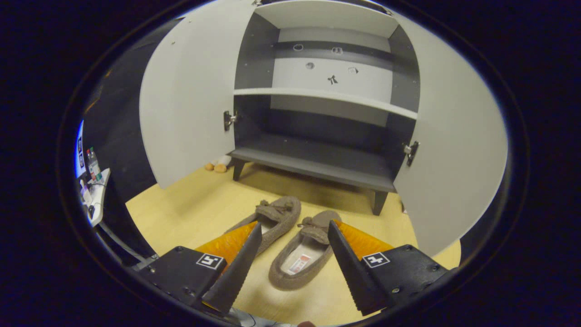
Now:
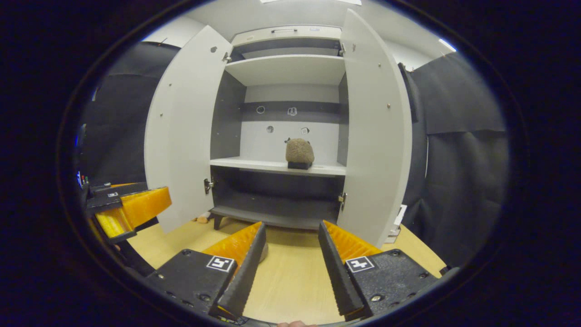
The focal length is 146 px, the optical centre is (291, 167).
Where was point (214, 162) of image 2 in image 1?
[239, 92]
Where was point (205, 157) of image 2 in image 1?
[227, 86]
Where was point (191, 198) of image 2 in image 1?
[204, 136]
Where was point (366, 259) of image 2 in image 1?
on the gripper
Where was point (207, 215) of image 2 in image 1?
[226, 161]
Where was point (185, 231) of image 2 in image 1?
[196, 186]
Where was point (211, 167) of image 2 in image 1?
[235, 98]
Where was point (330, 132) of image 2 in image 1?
[382, 77]
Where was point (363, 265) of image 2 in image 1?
on the gripper
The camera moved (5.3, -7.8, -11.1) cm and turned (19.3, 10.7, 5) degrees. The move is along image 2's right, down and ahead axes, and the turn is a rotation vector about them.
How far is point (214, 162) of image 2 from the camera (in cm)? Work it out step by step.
Match in image 1: (239, 92)
Lens distortion: too large to triangulate
Estimated depth: about 46.1 cm
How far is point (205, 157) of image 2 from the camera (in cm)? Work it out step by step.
Match in image 1: (227, 86)
Lens distortion: too large to triangulate
Estimated depth: about 44.2 cm
